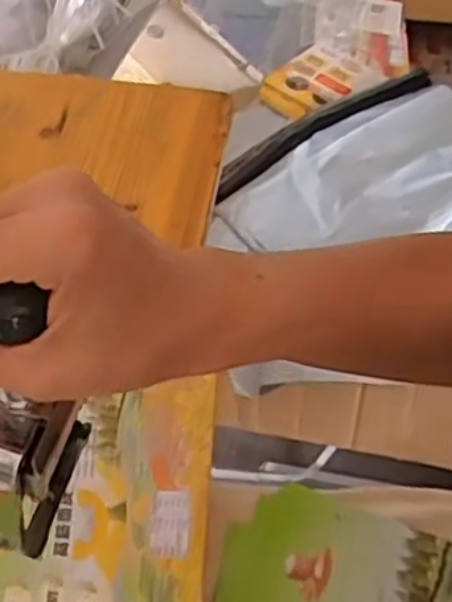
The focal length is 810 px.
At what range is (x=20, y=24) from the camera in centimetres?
99.8

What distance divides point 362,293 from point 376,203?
2.039ft

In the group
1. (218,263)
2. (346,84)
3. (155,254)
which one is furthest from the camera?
(346,84)

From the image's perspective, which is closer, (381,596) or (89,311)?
(89,311)

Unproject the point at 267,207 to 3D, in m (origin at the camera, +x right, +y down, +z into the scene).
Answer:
(0.048, -0.111, 0.941)

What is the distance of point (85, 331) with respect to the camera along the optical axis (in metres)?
0.268

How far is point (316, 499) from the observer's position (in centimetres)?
49.7

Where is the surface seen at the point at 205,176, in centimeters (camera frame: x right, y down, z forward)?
(-1.6, -9.9, 62.8)

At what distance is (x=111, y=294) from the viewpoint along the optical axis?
26.6 cm

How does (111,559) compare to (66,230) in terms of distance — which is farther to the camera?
(111,559)

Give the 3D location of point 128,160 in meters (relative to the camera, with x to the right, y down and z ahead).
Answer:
(-0.078, -0.113, 0.637)

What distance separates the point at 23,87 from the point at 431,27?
75.4 cm

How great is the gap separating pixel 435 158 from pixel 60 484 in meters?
0.714

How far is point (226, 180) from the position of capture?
0.979m

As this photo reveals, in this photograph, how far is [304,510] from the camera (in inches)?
19.45

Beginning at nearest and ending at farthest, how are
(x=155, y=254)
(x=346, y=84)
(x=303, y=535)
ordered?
(x=155, y=254) → (x=303, y=535) → (x=346, y=84)

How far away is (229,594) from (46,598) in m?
0.103

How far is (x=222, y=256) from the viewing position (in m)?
0.327

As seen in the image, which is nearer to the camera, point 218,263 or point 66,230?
point 66,230

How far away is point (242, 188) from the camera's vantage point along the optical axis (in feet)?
3.158

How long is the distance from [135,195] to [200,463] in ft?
0.760

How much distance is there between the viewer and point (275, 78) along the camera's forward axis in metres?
1.070

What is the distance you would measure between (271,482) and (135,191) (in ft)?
1.645
